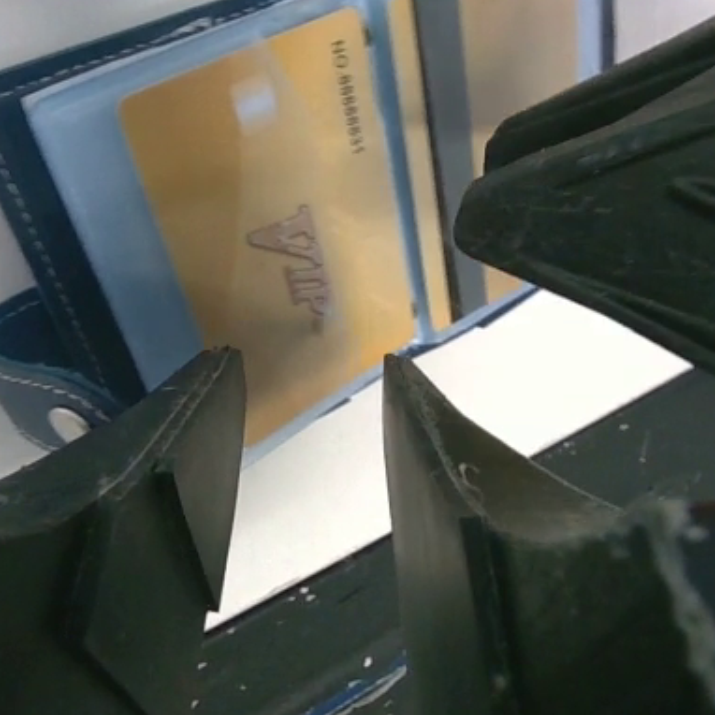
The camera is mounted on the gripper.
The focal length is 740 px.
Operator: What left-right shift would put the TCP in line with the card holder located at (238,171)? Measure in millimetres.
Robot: 14 to the left
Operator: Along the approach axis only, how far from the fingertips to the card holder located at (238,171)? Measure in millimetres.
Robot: 27
